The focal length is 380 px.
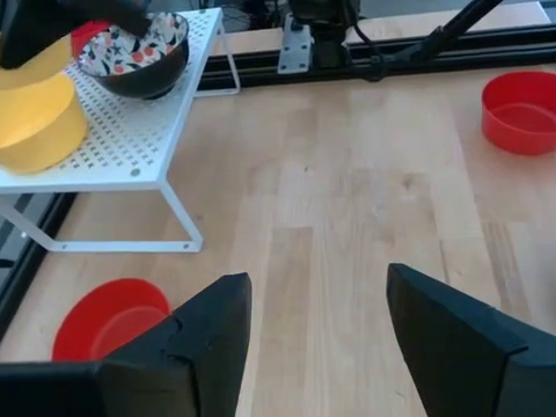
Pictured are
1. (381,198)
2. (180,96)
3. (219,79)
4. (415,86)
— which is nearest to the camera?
(180,96)

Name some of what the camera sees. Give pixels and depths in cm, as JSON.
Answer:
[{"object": "patterned bowl", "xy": [145, 52], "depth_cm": 41.5}]

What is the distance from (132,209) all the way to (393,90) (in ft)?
1.38

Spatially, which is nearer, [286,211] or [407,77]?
[286,211]

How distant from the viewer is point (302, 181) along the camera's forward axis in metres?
0.49

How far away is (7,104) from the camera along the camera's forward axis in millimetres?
393

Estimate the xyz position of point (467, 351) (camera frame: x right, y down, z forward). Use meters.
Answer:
(0.034, 0.026, 0.067)

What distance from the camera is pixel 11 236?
66.54 inches

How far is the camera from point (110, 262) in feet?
1.52

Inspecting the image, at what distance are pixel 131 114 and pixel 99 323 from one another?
22.8 centimetres

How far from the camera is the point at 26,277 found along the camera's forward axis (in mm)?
460

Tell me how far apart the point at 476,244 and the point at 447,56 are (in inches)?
13.10

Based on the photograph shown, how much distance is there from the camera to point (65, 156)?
37.9 cm

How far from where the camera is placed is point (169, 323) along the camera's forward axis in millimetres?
72

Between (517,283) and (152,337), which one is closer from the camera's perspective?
(152,337)

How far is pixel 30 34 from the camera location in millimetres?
269

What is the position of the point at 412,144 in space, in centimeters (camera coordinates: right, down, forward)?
(18.0, -8.6, 49.9)

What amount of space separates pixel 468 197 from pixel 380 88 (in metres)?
0.23
